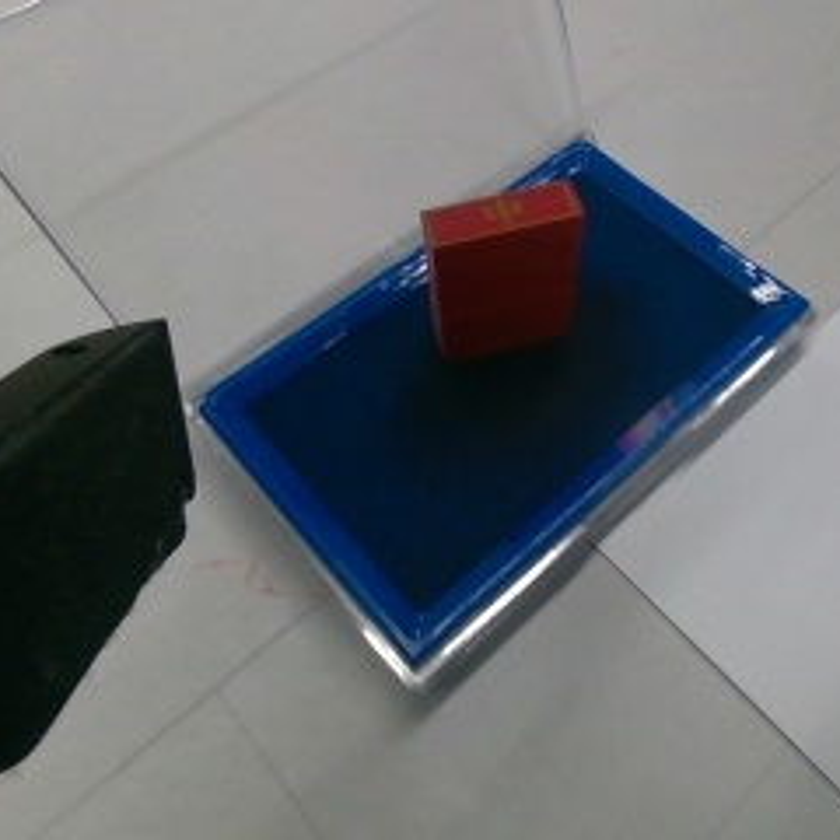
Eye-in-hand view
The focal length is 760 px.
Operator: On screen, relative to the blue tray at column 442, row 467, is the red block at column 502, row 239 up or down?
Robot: Up.
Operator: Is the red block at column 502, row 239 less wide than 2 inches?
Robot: Yes.
